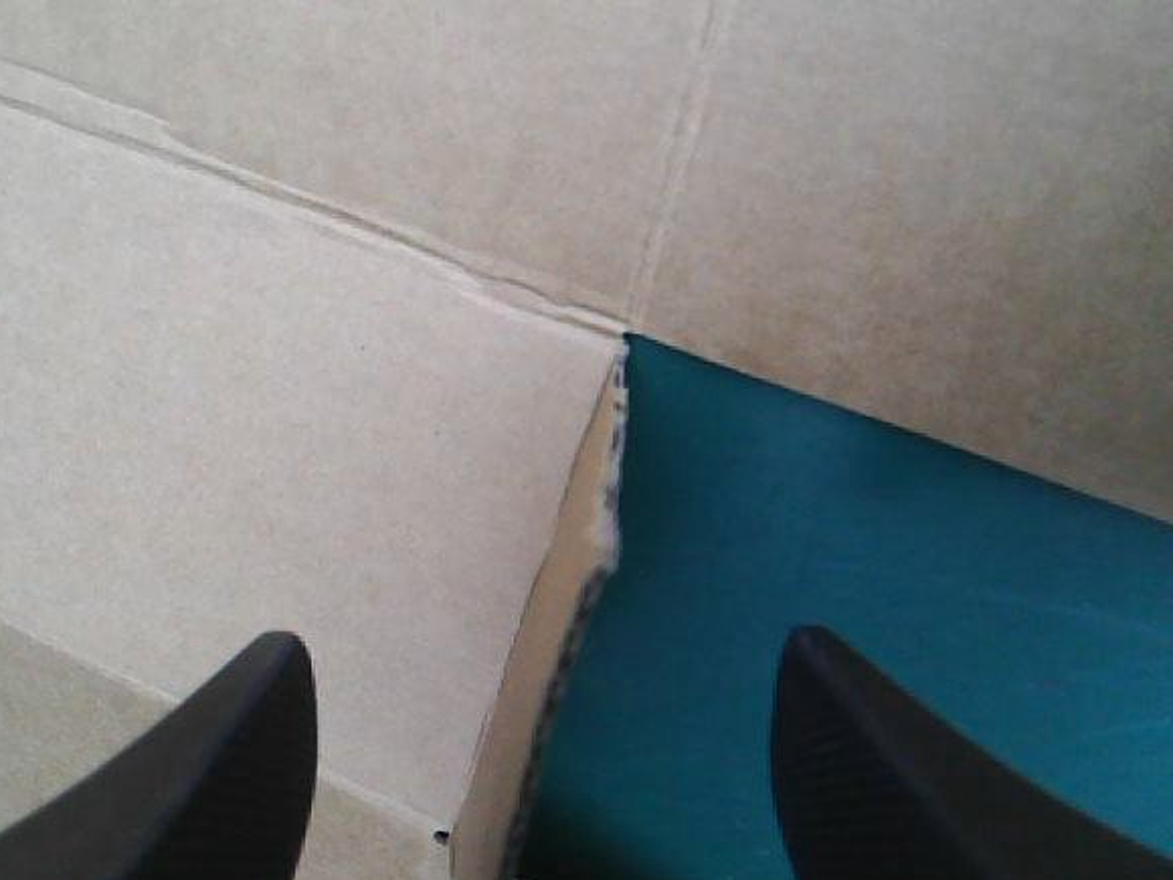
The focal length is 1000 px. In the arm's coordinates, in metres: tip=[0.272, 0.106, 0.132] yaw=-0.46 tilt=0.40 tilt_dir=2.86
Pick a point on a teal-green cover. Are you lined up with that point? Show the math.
Teal-green cover: pixel (1008, 595)
Going straight down, the gripper lands at: (657, 504)
Error right in the image ~ 0.055 m
Error up in the image ~ -0.004 m
Image right, in the arm's axes = (cos(yaw), sin(yaw)) = (cos(-0.46), sin(-0.46)) = (0.896, -0.444)
Image up, in the arm's axes = (-sin(yaw), cos(yaw)) = (0.444, 0.896)
Move = error right * image right + error up * image up = 0.055 * (0.896, -0.444) + (-0.004) * (0.444, 0.896) = (0.048, -0.028) m
Target = tip + move = (0.272, 0.106) + (0.048, -0.028) = (0.320, 0.078) m
Length of the move = sqrt(0.048**2 + (-0.028)**2) = 0.056 m
Lined up (within 0.02 m)? 0.056 >= 0.02, so no
